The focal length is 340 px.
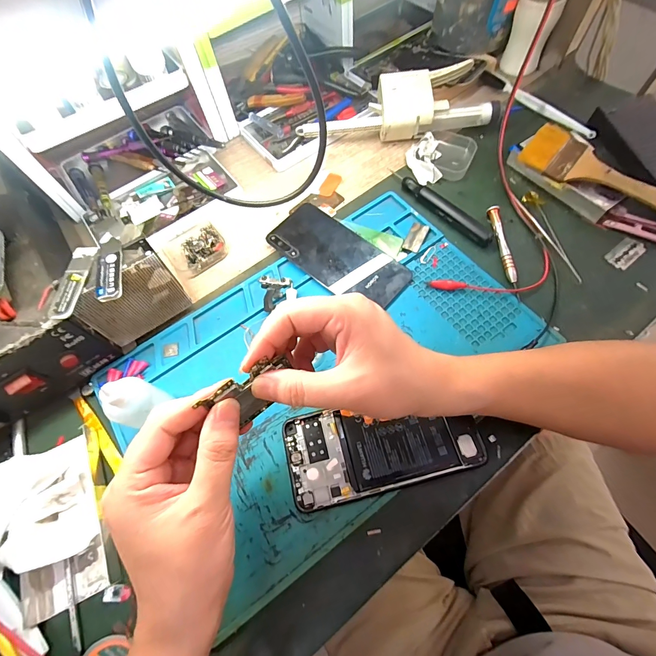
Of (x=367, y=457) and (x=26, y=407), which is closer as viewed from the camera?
(x=367, y=457)

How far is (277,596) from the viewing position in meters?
0.250

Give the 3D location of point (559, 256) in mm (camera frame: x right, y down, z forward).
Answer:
(239, -74, 353)

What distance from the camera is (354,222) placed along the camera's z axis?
1.285ft

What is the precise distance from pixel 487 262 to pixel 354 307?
0.224 metres

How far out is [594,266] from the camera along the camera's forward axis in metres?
0.349

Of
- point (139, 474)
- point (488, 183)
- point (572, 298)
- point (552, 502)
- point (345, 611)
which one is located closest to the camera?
point (139, 474)

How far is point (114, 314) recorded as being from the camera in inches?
11.89

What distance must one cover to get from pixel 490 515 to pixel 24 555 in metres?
0.534

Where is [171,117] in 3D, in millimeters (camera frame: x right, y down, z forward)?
(-223, -301, 488)

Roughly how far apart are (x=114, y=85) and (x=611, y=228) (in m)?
0.462

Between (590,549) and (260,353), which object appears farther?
(590,549)

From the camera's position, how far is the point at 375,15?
585 millimetres

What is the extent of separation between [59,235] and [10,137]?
102 mm

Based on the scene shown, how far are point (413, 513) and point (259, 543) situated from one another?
123mm

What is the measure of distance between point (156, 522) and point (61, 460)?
0.193 metres

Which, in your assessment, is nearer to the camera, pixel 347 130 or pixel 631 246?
pixel 631 246

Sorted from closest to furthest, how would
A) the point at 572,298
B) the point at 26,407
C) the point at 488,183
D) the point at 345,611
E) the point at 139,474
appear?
1. the point at 139,474
2. the point at 345,611
3. the point at 26,407
4. the point at 572,298
5. the point at 488,183

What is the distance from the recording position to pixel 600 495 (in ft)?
1.554

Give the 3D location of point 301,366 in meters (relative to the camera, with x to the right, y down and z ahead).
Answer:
(-0.020, 0.029, 0.256)

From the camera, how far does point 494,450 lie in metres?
0.282

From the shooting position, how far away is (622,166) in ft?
1.326

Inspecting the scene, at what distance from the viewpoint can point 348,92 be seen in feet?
1.526
